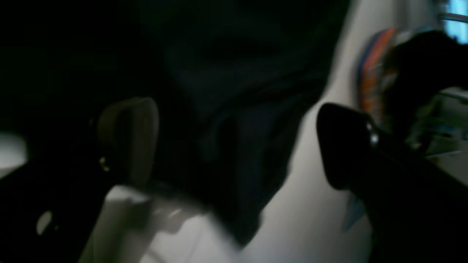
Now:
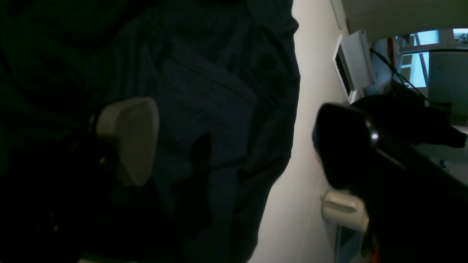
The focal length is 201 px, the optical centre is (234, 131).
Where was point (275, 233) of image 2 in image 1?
[299, 171]
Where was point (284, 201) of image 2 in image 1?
[313, 139]
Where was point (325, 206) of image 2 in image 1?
hidden
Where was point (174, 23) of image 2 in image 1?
out of view
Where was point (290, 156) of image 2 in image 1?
[326, 89]
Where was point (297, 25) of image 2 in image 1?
out of view
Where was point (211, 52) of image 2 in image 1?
out of view
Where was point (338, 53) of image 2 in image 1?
out of view
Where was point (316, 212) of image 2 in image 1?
hidden
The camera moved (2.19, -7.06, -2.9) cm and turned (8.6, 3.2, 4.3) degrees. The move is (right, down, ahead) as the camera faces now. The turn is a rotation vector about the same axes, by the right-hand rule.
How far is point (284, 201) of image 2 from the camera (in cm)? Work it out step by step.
Match in image 1: (313, 139)
Lens distortion: small
Without the rotation = (313, 139) rotated by (-8.6, -3.2, -4.3) degrees = (303, 164)
Parallax in y = 164 − 201 = -37 px
Pixels from centre = 164 − 131 = 33 px
Depth = (focal length × move down − pixels from centre × move ahead) / parallax = (201 × (-7.06) − 33 × (-2.9)) / (-37) = (-1419.06 − (-95.7)) / (-37) = -1323.36 / (-37) = 35.8 cm
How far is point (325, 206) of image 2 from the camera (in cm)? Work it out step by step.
Match in image 1: hidden, so can't triangulate
Depth ≈ 48.8 cm
